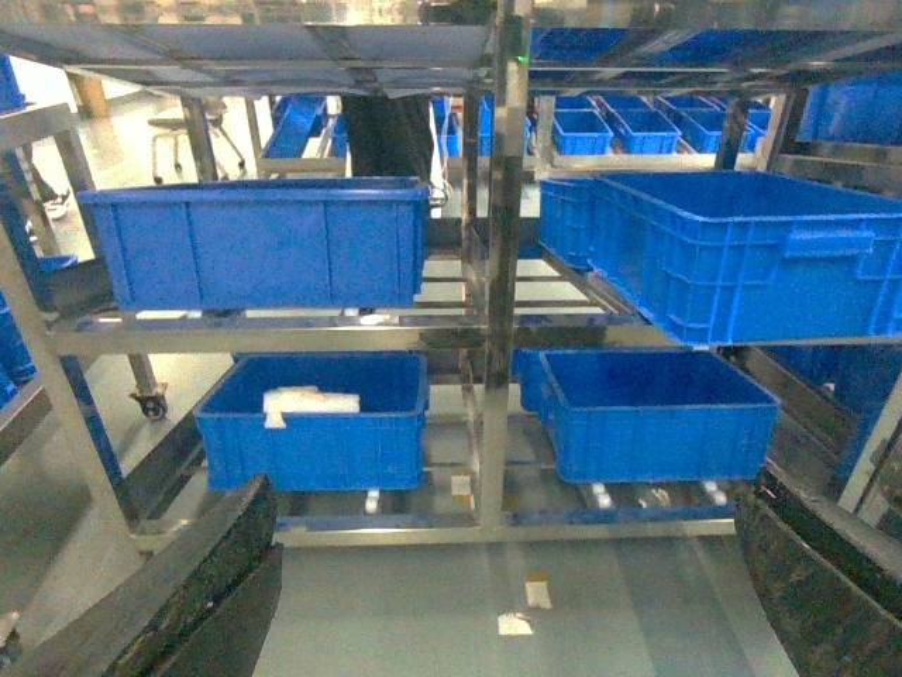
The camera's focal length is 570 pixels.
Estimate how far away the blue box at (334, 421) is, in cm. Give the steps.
Actual size: about 41.6 cm
Edge pixels: (198, 421), (424, 421)
Size in pixels = 424 - 198 = 226 px
Depth = focal length * actual size / size in pixels = 570 * 41.6 / 226 = 104.9 cm
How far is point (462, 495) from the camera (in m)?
1.230
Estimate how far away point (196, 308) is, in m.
0.845
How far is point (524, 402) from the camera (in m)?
1.454
